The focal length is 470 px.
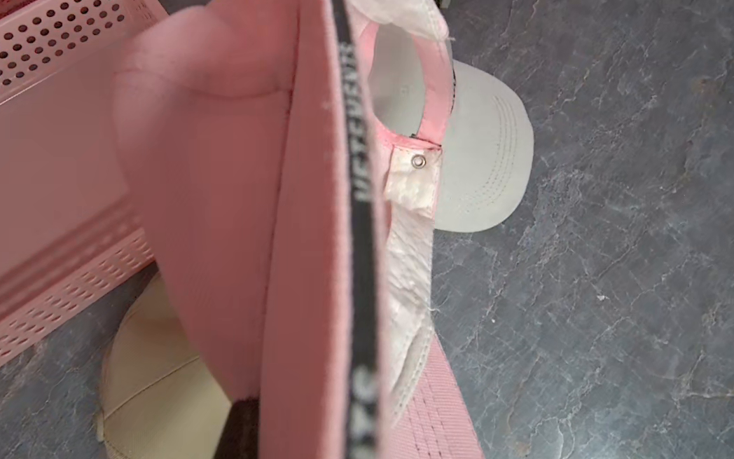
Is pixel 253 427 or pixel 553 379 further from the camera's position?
pixel 553 379

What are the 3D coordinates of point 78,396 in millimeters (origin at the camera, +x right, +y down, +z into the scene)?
(-238, 129, 372)

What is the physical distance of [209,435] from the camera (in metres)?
0.308

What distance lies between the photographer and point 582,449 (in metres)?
0.427

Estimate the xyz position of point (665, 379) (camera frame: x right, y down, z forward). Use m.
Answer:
(0.228, 0.105, 0.453)

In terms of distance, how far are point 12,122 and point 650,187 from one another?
624 millimetres

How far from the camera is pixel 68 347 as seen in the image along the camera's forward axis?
380 mm

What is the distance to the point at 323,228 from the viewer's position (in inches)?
2.51

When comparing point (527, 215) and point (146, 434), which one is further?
point (527, 215)

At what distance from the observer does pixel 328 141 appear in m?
0.067

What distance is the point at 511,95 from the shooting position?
1.652ft

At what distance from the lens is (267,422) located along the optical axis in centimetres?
6.6

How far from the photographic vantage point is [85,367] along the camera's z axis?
378mm

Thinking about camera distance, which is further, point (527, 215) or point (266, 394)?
point (527, 215)

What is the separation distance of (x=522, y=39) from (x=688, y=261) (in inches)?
9.63

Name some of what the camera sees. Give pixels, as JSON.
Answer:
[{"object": "pink cap", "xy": [260, 209]}]

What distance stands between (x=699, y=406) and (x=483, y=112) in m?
0.271

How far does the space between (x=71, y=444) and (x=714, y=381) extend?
0.512 meters
